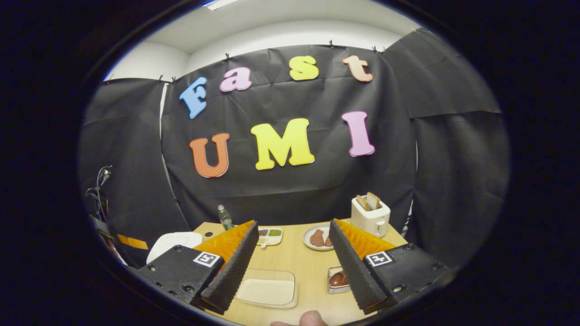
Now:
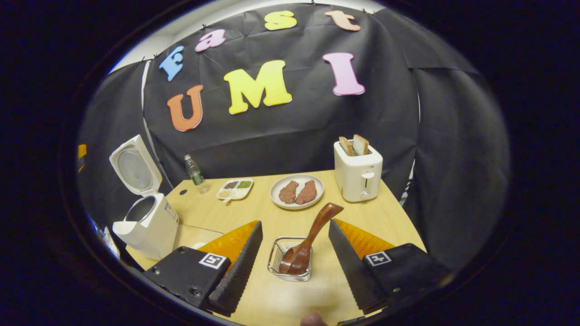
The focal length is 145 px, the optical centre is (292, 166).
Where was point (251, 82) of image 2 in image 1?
[278, 139]
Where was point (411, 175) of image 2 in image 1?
[410, 212]
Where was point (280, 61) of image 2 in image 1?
[304, 120]
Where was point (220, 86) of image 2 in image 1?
[247, 138]
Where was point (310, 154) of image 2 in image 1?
[328, 205]
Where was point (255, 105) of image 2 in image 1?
[281, 163]
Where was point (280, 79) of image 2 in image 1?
[304, 139]
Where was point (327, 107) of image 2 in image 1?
[344, 167]
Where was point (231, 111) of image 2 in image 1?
[258, 167]
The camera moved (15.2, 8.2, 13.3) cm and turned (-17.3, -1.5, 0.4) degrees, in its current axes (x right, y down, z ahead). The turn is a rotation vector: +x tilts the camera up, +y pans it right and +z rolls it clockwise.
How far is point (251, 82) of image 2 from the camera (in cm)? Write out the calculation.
In image 1: (278, 139)
Lens distortion: too large to triangulate
Estimated depth ≈ 62.4 cm
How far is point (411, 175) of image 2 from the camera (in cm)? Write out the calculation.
In image 1: (410, 212)
Lens distortion: too large to triangulate
Estimated depth ≈ 72.2 cm
